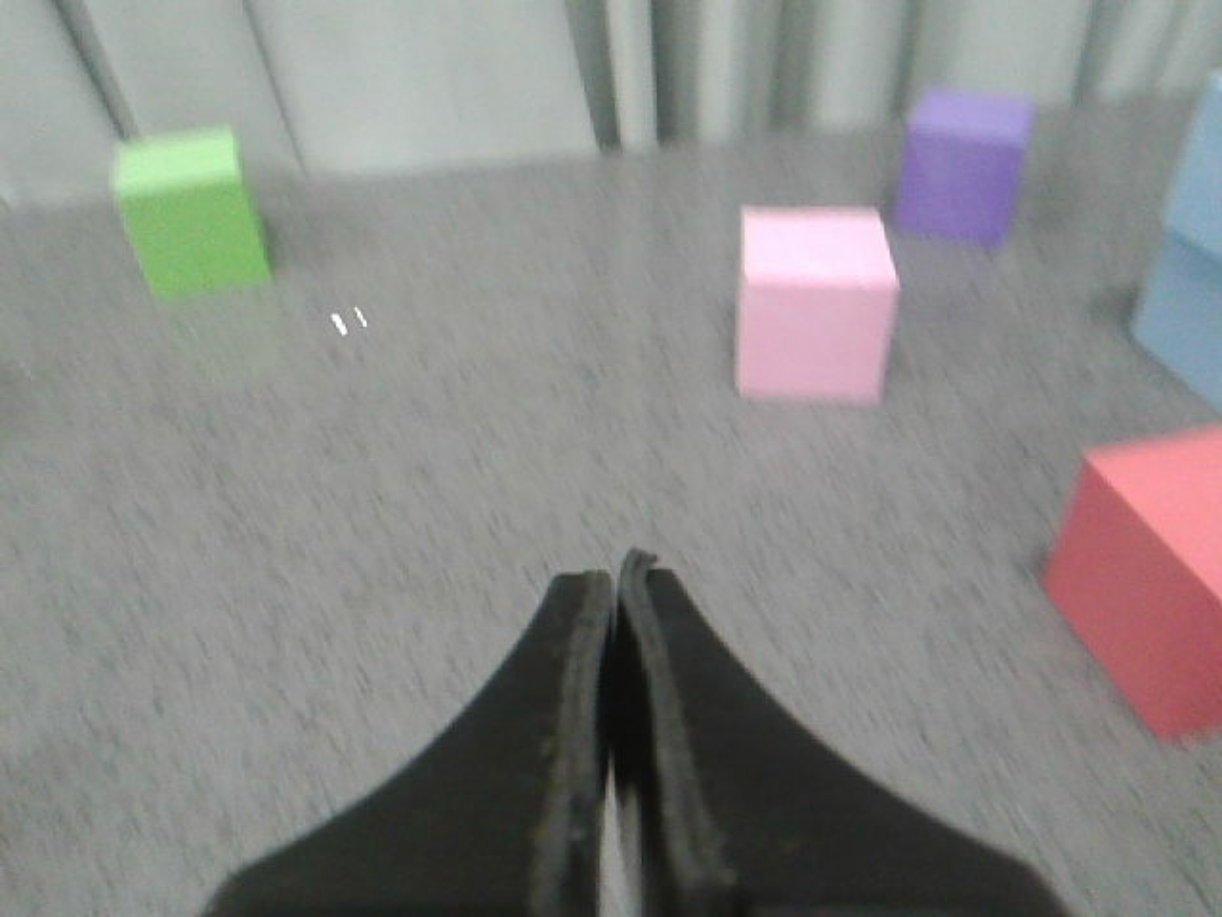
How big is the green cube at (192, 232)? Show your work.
True size ≈ 8.8 cm
Endpoints: (170, 134), (205, 290)
Size in the image = √((205 − 170)² + (290 − 134)²) = 160 px
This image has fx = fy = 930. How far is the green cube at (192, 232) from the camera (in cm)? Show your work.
Depth = focal length × true size ÷ size in the image = 930 × 8.8 ÷ 160 = 51.2 cm
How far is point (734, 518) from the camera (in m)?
0.362
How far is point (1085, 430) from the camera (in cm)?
39.9
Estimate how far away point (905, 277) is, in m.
0.501
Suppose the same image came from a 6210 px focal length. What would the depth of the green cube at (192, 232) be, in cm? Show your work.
Depth = focal length × true size ÷ size in the image = 6210 × 8.8 ÷ 160 = 341.6 cm
